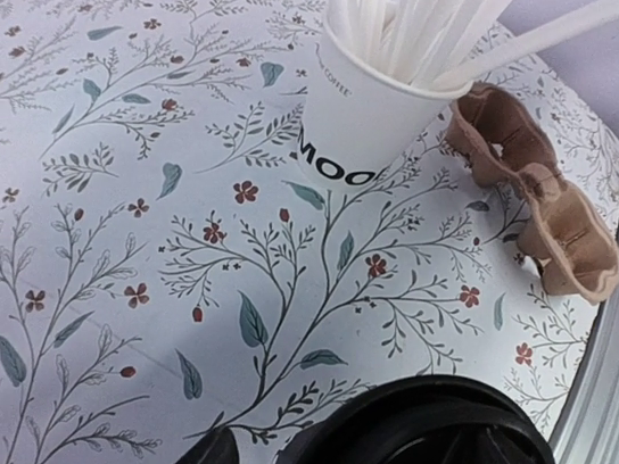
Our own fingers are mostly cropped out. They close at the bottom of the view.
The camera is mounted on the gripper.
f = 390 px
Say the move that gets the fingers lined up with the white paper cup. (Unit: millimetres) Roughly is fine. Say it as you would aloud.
right: four millimetres and up: sixty-nine millimetres
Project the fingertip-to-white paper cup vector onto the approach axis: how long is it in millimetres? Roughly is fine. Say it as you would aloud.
one hundred thirty-nine millimetres
